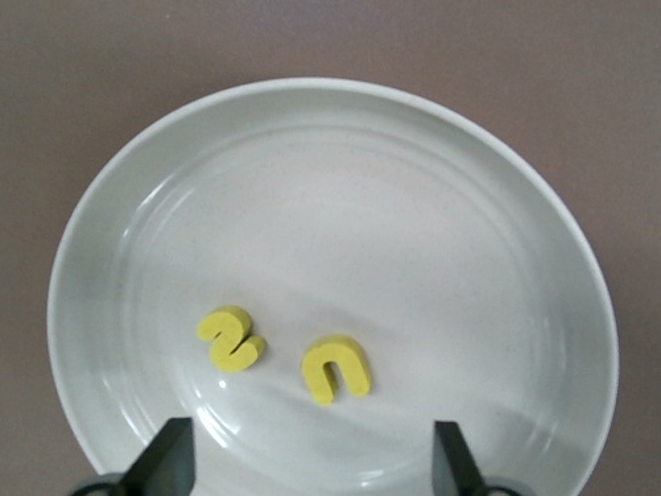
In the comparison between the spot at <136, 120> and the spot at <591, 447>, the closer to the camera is the spot at <591, 447>.
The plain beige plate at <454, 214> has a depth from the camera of 17.1 centimetres.
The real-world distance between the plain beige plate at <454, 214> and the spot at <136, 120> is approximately 12.1 centimetres.
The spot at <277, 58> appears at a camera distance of 17.6 centimetres.
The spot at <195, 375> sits 20.7 centimetres from the camera.
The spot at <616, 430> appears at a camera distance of 18.7 centimetres.
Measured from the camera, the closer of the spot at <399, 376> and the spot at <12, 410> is the spot at <399, 376>.
